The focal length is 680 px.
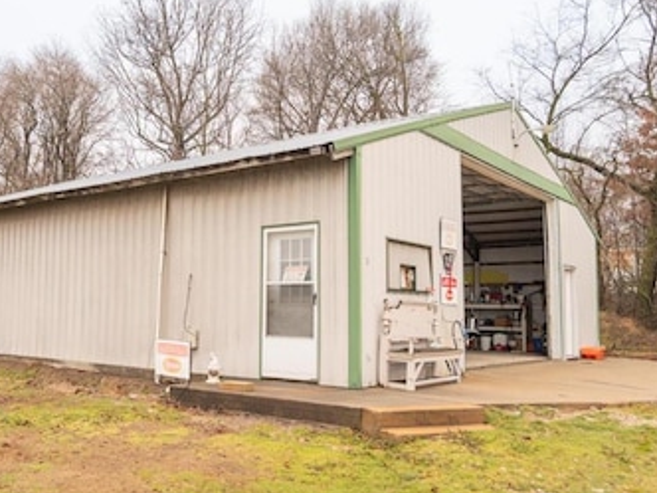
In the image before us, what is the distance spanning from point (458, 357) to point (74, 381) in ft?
16.9

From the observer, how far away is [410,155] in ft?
29.2

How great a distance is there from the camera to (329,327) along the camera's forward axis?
7643mm

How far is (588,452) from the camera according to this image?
5.68 meters

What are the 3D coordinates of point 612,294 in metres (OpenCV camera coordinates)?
(8.81, 1.45, 23.19)

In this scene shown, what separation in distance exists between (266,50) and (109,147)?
7.44 meters

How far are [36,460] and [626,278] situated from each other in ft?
75.6

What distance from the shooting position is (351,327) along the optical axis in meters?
7.47

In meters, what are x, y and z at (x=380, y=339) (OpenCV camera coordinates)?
(0.55, 1.03, 7.80)

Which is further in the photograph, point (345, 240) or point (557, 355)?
point (557, 355)

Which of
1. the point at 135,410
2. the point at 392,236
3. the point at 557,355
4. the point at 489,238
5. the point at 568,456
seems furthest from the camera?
the point at 489,238

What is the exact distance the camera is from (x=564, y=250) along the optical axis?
14.6 m

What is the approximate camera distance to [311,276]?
7809mm

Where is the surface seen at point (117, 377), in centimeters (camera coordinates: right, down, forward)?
(-296, 184, 931)

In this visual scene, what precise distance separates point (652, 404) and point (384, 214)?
11.5 ft

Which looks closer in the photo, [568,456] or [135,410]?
[568,456]

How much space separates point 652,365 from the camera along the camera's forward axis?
13.6 metres

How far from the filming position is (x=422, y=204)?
360 inches

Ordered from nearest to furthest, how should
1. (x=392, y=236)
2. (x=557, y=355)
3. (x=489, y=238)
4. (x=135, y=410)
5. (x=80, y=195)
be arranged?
(x=135, y=410) < (x=392, y=236) < (x=80, y=195) < (x=557, y=355) < (x=489, y=238)

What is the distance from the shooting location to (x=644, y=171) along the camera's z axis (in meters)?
22.4

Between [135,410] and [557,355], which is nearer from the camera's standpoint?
[135,410]

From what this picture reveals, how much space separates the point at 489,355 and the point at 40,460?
11538 millimetres

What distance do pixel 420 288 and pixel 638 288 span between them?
14.0 metres
